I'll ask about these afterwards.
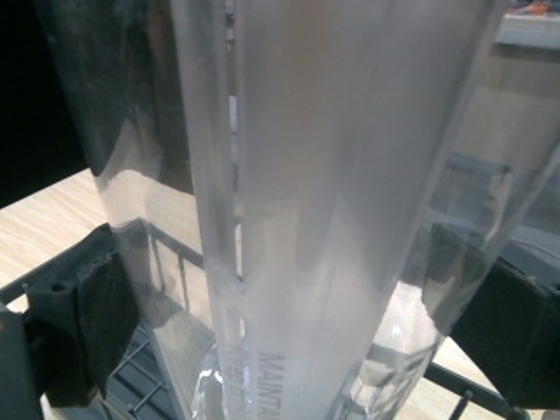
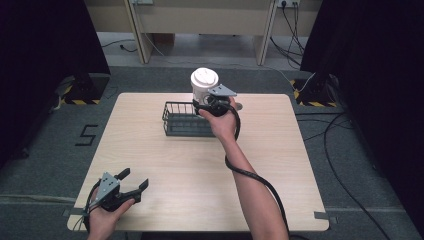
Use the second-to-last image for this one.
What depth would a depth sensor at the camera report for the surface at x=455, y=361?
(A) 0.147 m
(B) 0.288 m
B

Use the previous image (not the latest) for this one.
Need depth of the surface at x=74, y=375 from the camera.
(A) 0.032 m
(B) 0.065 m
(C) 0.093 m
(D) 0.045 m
B

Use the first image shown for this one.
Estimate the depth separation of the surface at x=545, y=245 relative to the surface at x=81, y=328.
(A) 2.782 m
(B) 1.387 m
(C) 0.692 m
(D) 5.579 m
B

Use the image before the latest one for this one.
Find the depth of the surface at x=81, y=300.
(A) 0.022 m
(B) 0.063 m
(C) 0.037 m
B

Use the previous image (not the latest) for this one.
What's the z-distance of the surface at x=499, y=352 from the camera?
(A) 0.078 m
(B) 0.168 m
A

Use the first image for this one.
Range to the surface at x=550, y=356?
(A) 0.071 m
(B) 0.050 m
A

